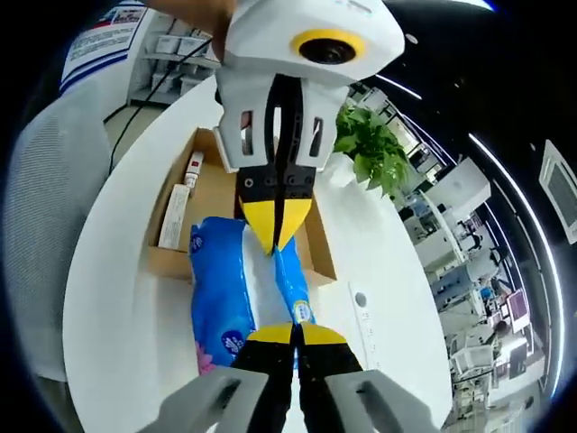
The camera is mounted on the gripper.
The distance from the camera to the point at (299,287) is 0.141 metres.
The camera sees the point at (332,343) at a depth of 0.080 metres.
The distance from the camera to the point at (166,224) is 0.208 metres.
